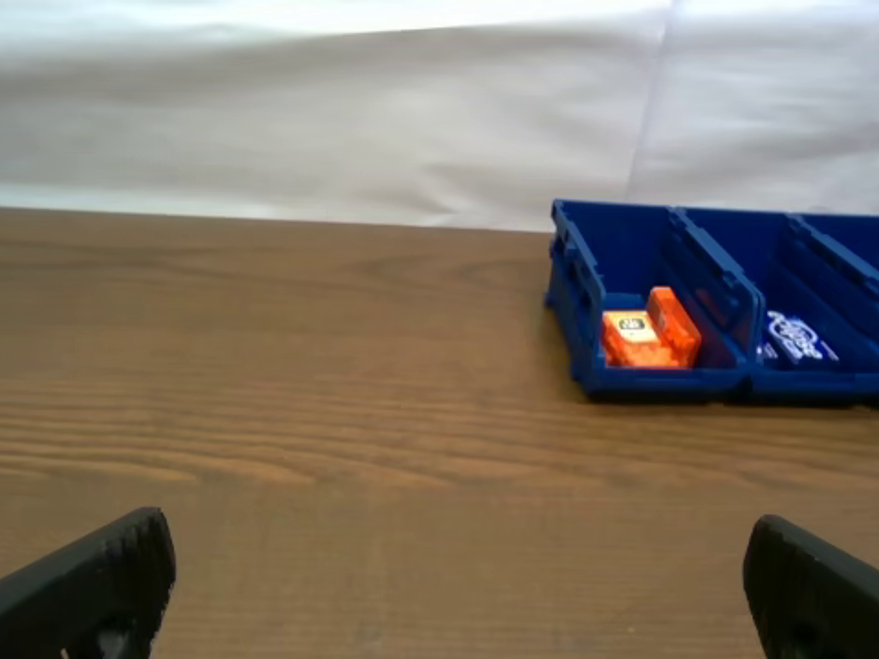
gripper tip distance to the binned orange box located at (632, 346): 32 centimeters
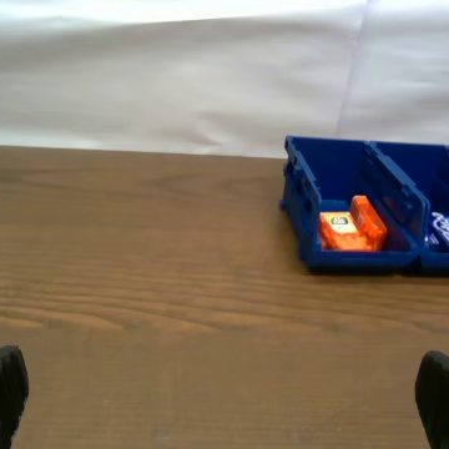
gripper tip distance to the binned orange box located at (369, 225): 34 centimeters
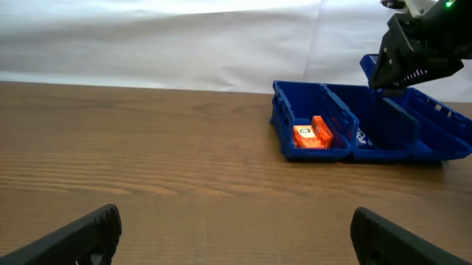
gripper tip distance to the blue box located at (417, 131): 39 centimeters
